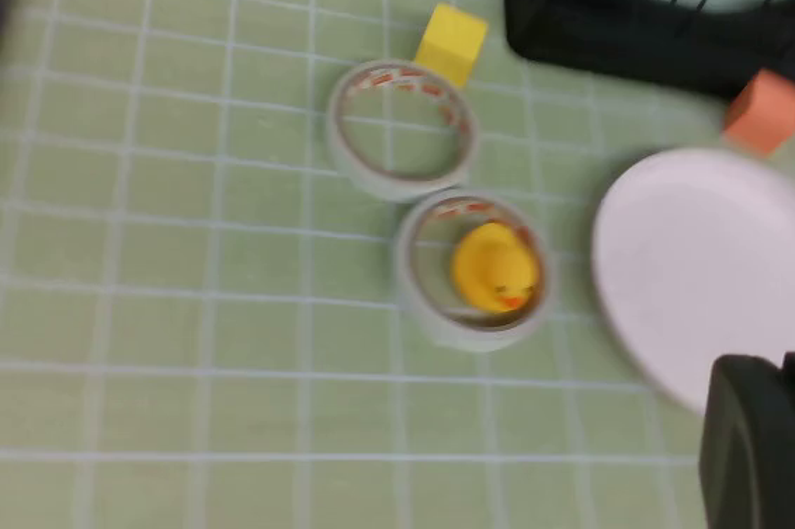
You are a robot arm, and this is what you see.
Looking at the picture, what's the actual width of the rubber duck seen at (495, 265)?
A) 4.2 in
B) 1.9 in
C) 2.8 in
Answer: B)
